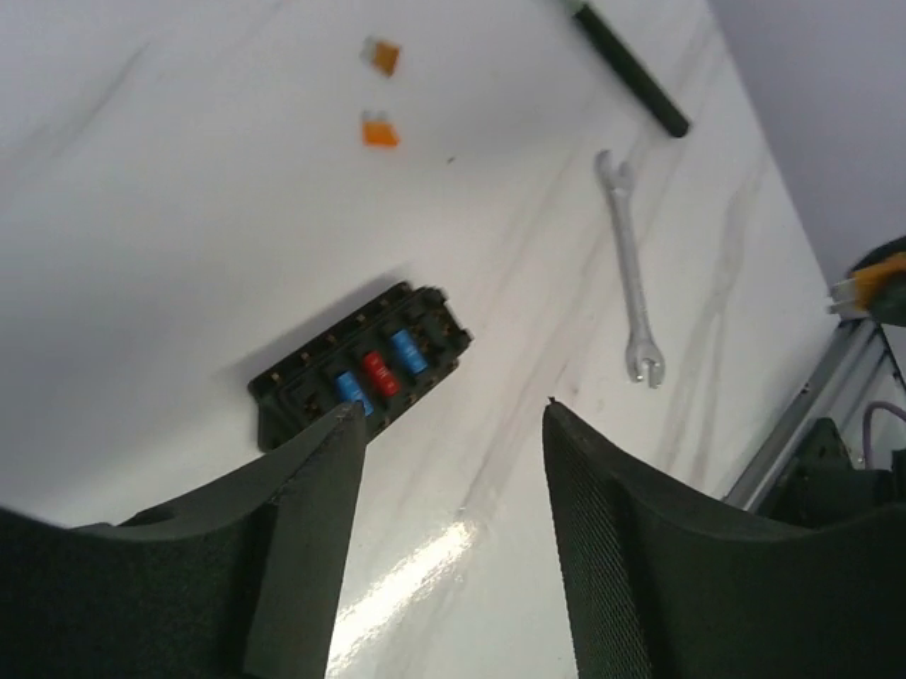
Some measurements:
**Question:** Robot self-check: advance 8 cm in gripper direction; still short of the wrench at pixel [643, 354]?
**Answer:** Yes

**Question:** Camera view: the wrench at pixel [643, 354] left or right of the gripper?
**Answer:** Right, no doubt.

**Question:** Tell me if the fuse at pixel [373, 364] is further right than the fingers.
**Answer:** No

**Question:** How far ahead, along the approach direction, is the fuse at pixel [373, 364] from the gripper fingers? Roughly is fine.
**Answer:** The fuse at pixel [373, 364] is 0.06 m ahead.

